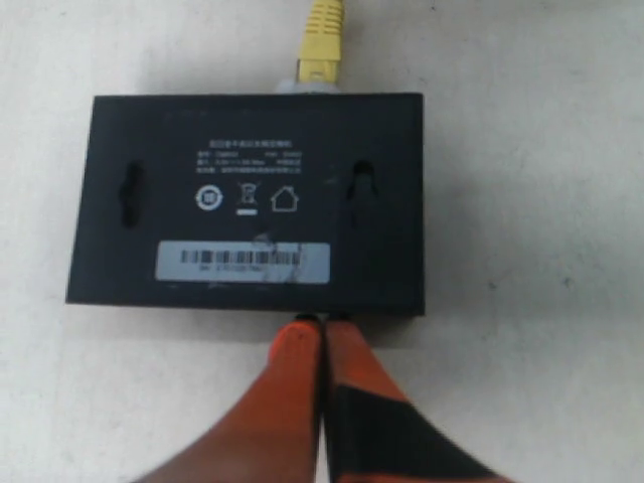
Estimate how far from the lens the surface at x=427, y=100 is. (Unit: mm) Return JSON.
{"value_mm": 137}
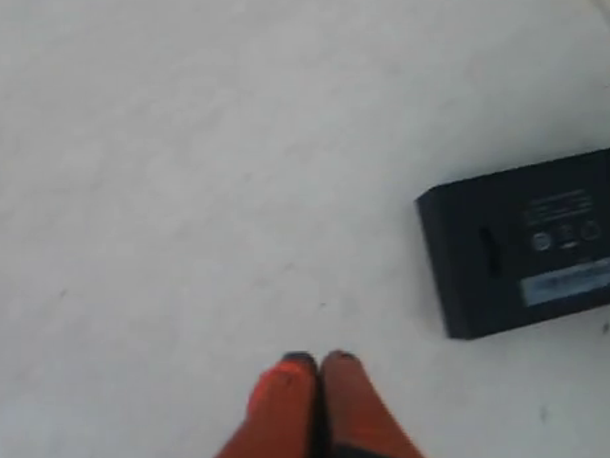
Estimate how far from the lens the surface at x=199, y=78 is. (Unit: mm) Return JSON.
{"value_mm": 237}
